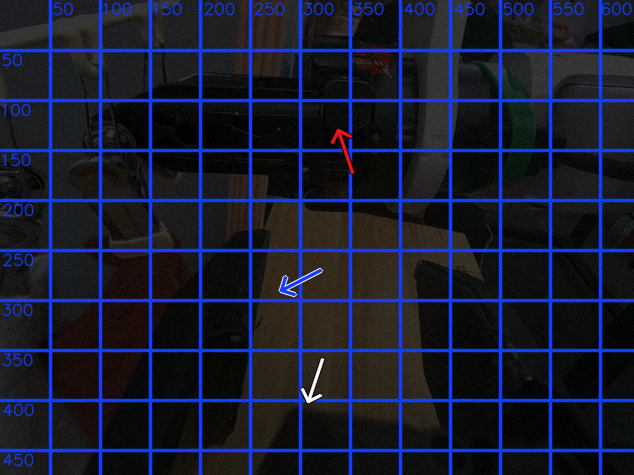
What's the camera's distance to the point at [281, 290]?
45.5 centimeters
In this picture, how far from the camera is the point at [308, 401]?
33.3 centimeters
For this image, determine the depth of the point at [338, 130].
11.0 centimeters
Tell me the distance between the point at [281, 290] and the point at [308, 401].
15.0 centimeters
